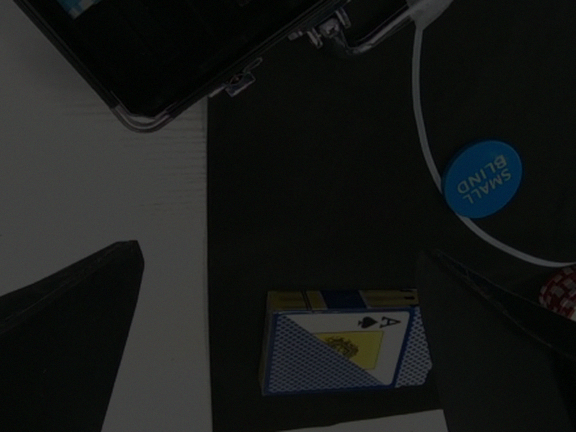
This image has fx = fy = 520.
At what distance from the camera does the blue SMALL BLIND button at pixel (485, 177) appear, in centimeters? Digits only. 30.8
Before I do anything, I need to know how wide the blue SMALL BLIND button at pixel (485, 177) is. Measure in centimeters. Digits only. 5.0
